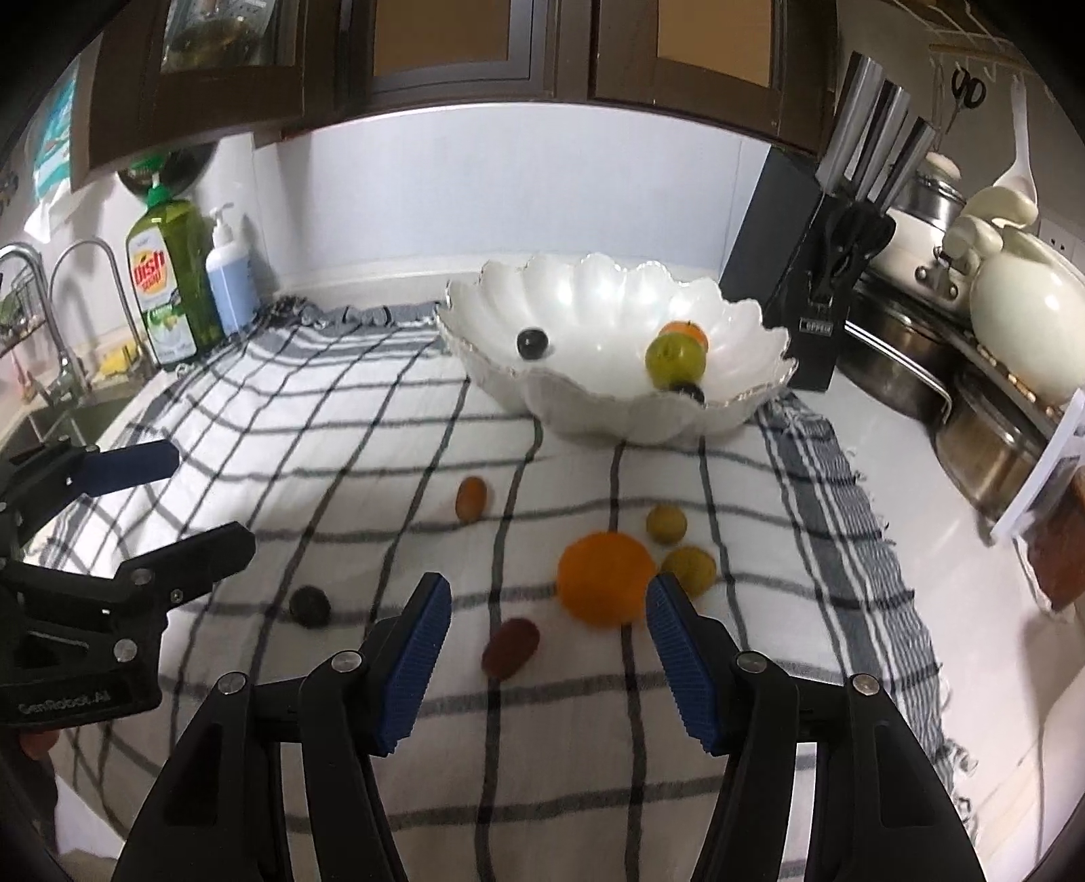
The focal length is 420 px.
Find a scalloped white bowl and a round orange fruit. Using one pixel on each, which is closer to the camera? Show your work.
Scalloped white bowl: at (601, 313), depth ≈ 41.3 cm
Round orange fruit: at (604, 574), depth ≈ 17.4 cm
Depths: 17.4 < 41.3
Closer to the camera: round orange fruit
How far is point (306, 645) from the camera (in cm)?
16.5
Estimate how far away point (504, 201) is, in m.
0.406
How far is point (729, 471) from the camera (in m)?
0.270
